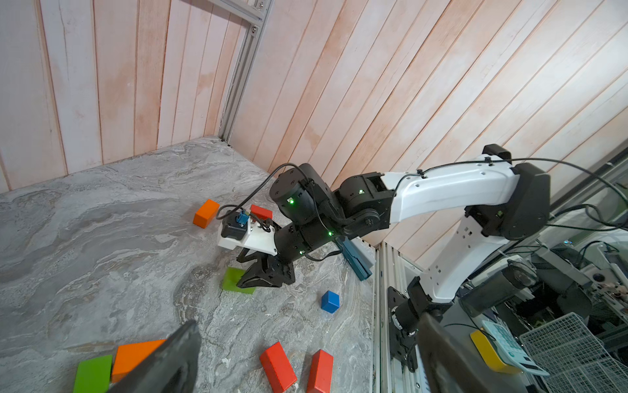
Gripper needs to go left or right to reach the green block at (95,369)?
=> Pretty sure it's left.
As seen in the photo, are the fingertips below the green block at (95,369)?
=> No.
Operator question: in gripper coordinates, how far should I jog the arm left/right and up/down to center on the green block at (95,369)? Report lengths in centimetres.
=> Shift 24.1 cm left and 18.2 cm down.
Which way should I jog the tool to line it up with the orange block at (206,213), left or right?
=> Hmm, left.
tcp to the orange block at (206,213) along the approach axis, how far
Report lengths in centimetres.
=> That'd be 35.7 cm.
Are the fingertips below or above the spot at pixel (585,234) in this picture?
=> The fingertips appear below the spot at pixel (585,234) in the picture.
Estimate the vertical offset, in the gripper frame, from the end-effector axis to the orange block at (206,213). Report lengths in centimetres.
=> You'd move 15.4 cm down.
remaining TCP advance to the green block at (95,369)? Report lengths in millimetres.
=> The green block at (95,369): 78 mm.
